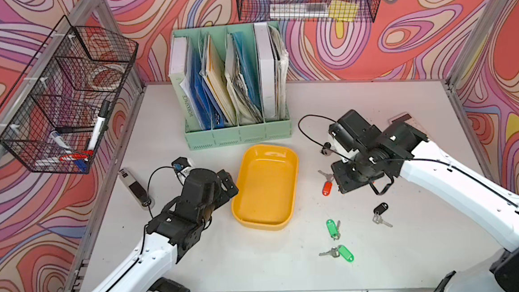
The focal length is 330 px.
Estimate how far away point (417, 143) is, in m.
0.525
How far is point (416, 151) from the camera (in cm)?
51.7
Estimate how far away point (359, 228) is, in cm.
88.5
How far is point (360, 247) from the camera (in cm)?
85.6
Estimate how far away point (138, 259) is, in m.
0.521
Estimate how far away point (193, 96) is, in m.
0.930
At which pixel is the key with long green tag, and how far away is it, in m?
(333, 228), 0.889 m
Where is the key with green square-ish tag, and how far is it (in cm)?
(341, 250), 84.7 cm
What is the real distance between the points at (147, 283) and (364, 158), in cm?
40.6
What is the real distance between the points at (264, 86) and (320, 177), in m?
0.322
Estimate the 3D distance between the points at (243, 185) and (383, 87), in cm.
65.7
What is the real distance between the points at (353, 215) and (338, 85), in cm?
52.1
